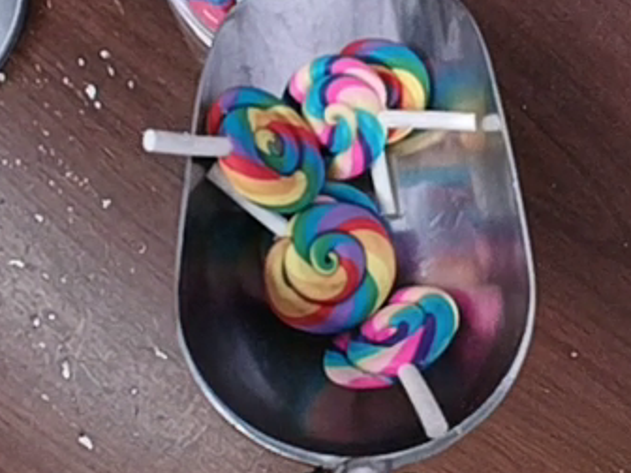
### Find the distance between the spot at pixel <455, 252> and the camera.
118 millimeters

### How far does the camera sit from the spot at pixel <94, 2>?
232 millimeters

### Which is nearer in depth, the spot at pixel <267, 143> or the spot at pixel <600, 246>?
the spot at pixel <267, 143>

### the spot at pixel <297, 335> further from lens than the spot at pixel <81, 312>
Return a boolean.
false

